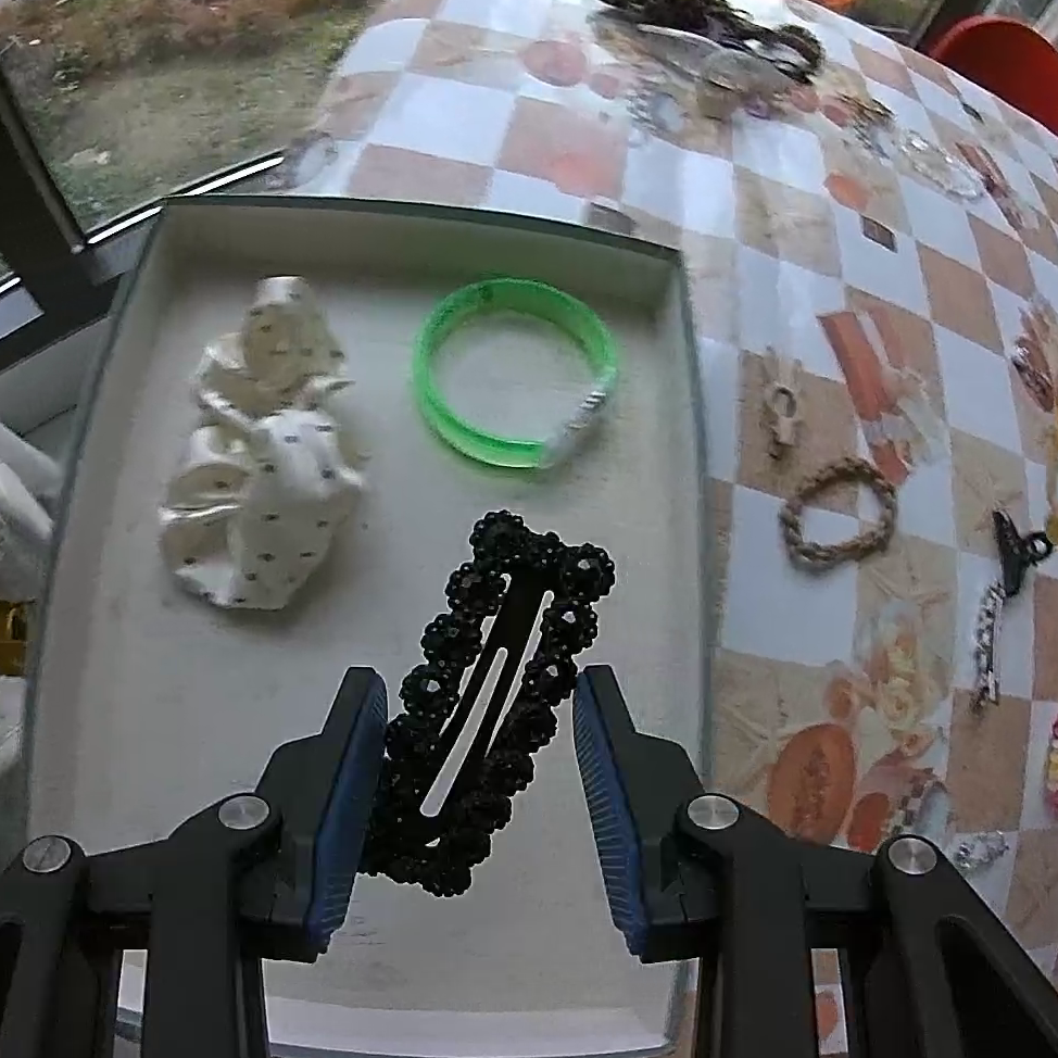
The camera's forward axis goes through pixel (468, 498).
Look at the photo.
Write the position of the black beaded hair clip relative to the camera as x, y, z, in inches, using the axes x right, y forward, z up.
0.3, 4.8, -0.4

